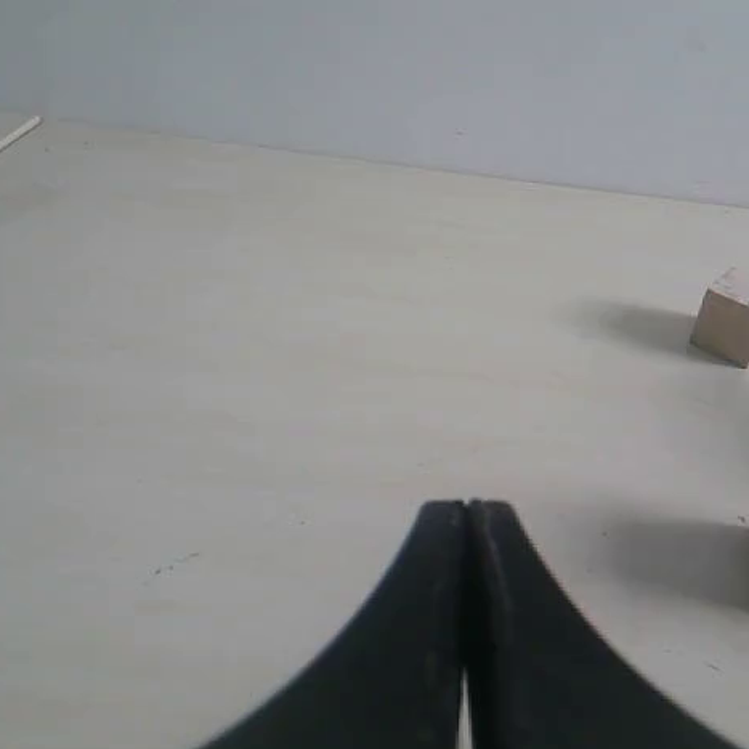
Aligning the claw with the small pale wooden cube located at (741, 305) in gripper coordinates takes 0.159 m to the right and 0.066 m down.
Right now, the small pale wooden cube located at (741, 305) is 0.380 m from the gripper tips.
